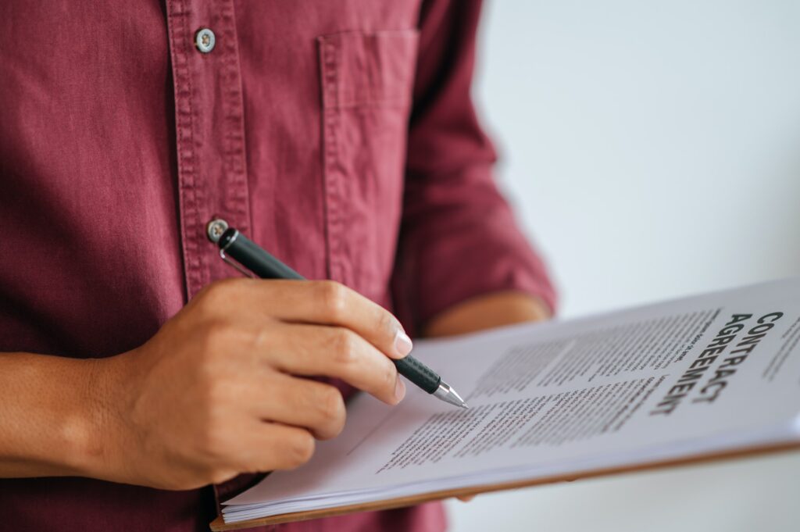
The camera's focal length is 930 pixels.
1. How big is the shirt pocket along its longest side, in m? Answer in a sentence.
I'd say 0.133 meters.
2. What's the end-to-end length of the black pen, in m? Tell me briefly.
Roughly 0.127 meters at its longest.
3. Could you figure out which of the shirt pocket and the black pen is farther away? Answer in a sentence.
The farther one is the shirt pocket.
